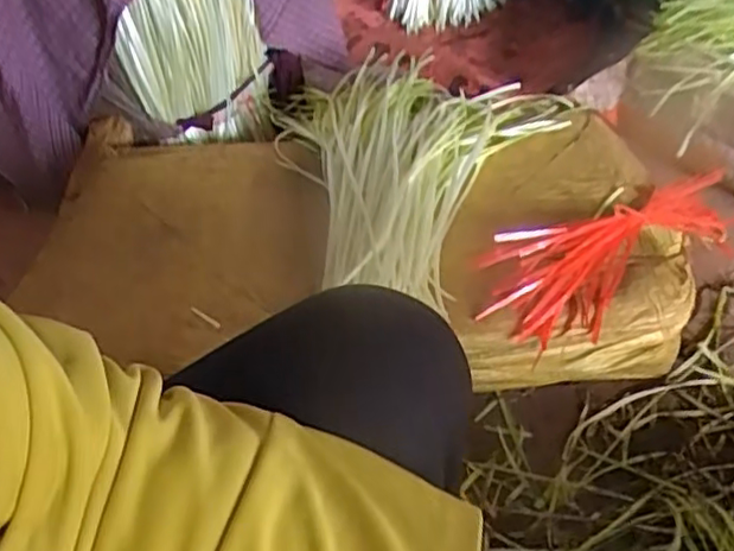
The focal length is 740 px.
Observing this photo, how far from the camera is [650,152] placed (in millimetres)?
1023

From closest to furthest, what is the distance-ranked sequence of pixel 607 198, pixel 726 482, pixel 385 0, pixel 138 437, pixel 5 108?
pixel 138 437
pixel 726 482
pixel 607 198
pixel 5 108
pixel 385 0

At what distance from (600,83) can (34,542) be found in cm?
97.6

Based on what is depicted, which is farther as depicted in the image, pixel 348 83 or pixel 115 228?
pixel 348 83

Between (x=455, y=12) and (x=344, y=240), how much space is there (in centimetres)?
74.6

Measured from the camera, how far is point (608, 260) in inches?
29.26

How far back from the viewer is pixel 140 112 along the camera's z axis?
92.9 centimetres

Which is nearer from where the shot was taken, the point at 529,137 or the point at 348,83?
the point at 529,137

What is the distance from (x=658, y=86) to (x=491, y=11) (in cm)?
48.8

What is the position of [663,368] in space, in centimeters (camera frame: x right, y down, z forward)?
(32.7, 10.2, 80.7)

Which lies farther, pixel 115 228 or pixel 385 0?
pixel 385 0

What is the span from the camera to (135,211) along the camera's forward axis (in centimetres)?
86.5

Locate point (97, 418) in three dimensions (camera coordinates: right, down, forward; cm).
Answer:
(-10.2, 5.4, 28.1)

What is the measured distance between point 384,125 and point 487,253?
237 millimetres

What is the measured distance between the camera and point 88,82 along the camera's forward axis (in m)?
0.928

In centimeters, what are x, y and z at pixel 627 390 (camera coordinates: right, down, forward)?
(28.5, 12.5, 80.0)

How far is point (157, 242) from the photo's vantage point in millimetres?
821

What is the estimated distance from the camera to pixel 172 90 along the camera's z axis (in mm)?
919

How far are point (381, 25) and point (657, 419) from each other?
0.853m

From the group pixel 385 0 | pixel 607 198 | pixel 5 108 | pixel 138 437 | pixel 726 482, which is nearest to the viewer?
pixel 138 437

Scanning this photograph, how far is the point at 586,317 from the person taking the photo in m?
0.707

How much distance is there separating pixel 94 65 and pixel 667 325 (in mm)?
710

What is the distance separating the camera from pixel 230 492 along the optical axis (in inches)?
11.19
